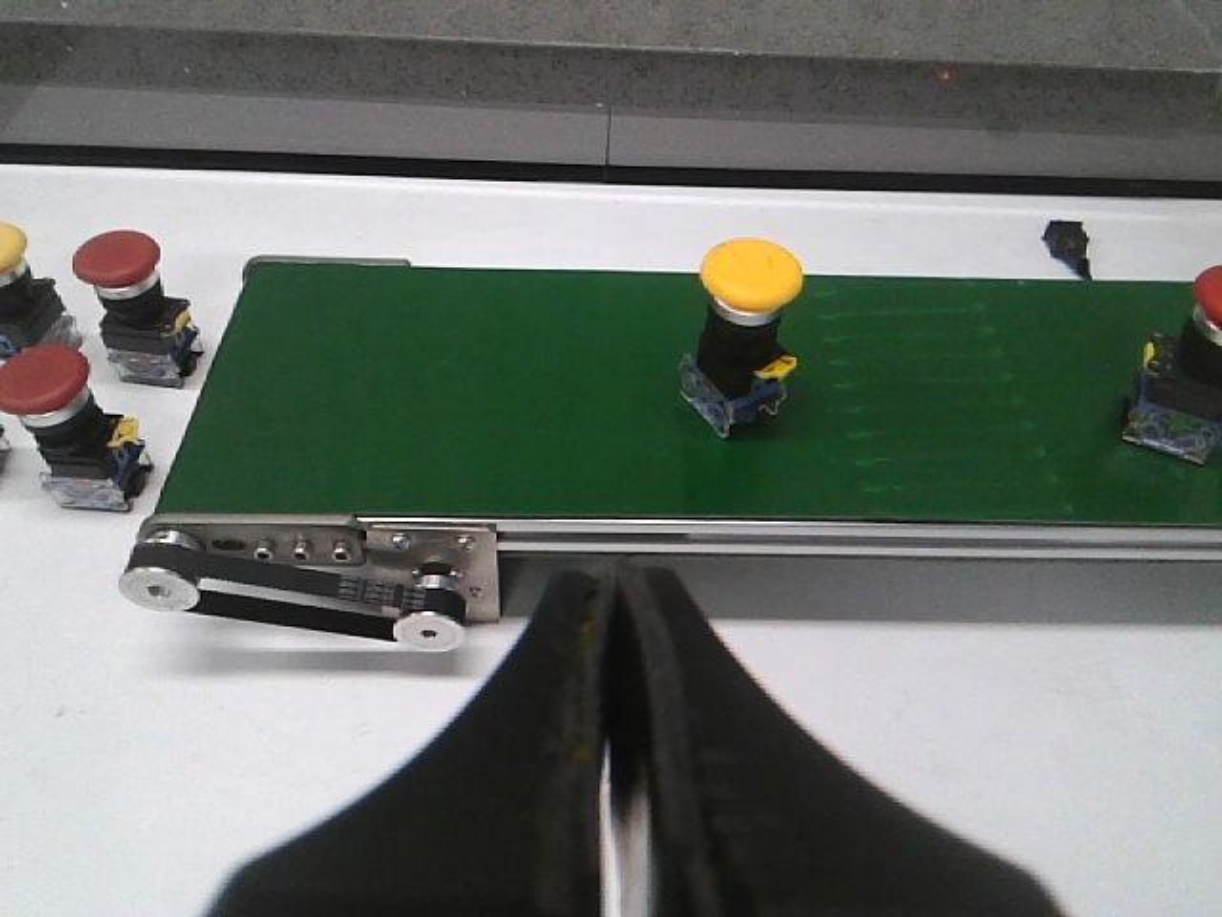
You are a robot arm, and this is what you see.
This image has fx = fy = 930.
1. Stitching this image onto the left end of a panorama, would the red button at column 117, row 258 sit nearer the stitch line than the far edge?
No.
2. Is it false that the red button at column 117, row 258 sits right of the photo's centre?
Yes.
